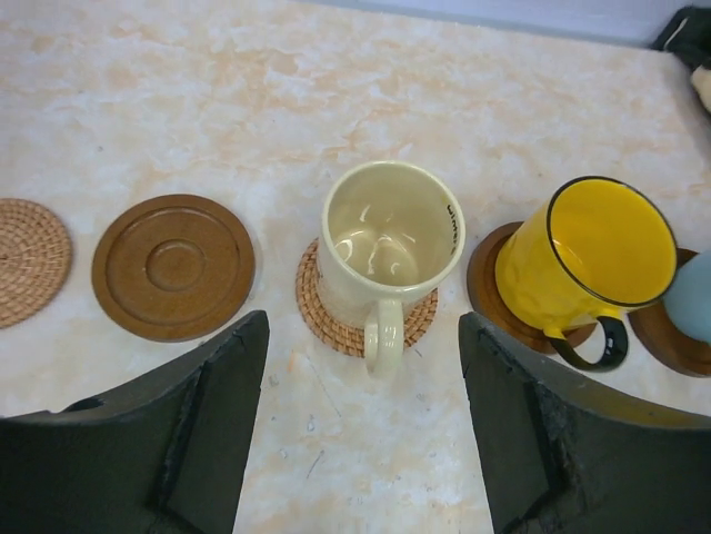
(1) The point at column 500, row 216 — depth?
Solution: 0.369 m
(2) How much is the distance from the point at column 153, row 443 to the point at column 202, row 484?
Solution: 0.027 m
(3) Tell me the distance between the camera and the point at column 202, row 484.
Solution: 0.092 m
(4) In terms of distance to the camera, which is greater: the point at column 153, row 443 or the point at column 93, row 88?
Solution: The point at column 93, row 88
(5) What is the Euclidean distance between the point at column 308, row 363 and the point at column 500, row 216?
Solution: 0.202 m
